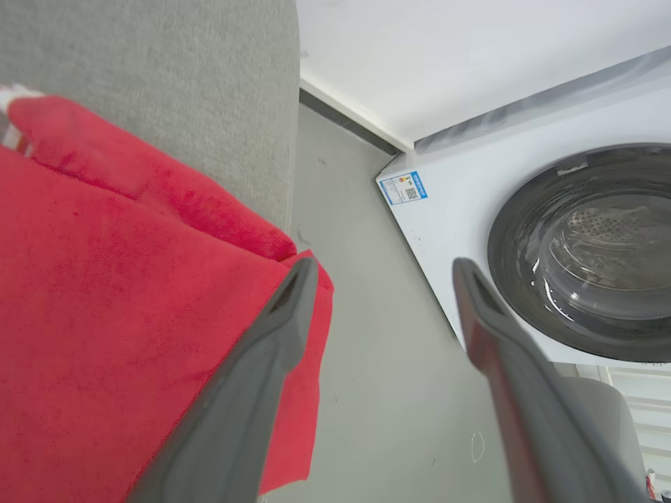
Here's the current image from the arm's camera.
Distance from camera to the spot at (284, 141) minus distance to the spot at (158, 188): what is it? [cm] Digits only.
8.2

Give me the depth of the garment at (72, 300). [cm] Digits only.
13.7

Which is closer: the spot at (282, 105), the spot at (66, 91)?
spot at (66, 91)

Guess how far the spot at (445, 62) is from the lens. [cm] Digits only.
54.1

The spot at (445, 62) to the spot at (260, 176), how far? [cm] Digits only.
47.5

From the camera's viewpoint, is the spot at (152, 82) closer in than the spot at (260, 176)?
yep

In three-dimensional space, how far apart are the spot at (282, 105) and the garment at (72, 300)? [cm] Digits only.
17.1

